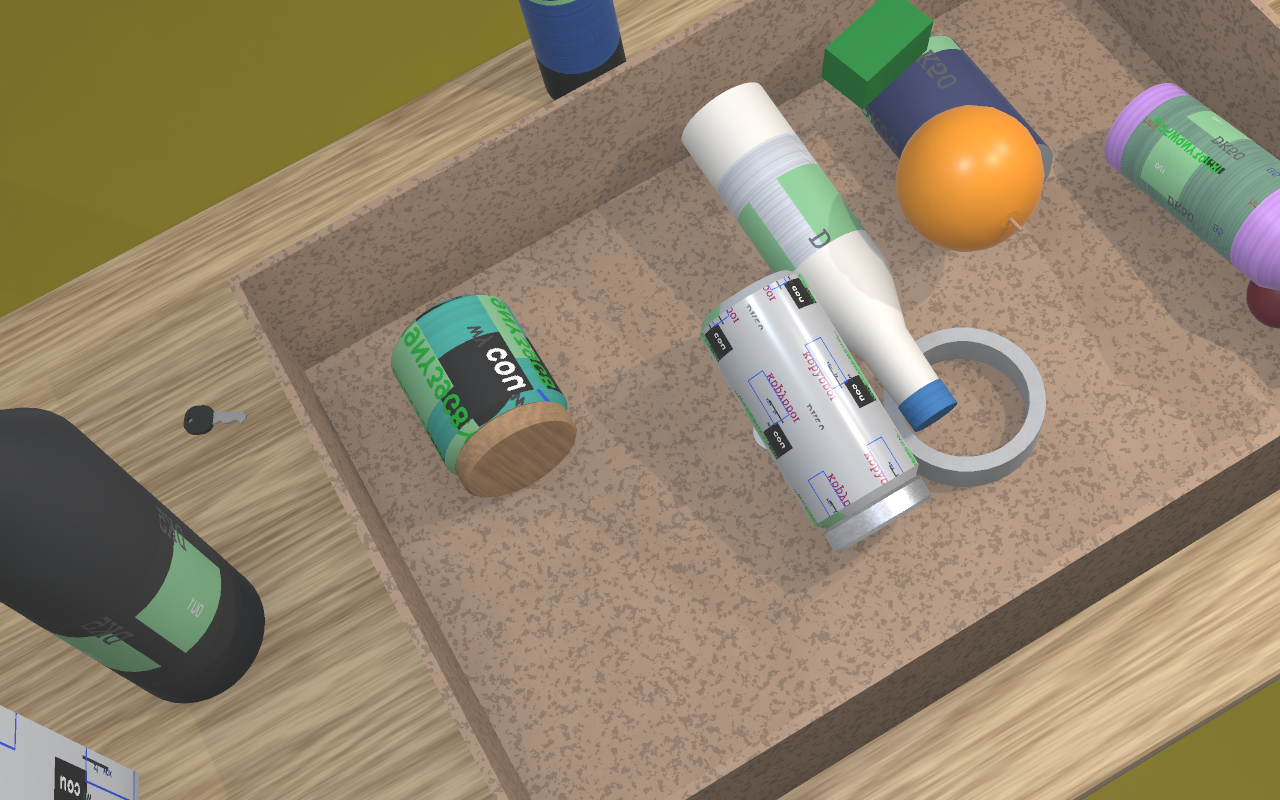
(1) Measure the straight-line distance from the bottle at (813, 239) to the key at (209, 419).
Solution: 40.9 centimetres.
(2) Tell me the distance from the viewpoint to the jar at (813, 408).
Solution: 84.9 centimetres.
(3) What is the distance between the camera and the block at (876, 49)?
Solution: 92.6 centimetres.
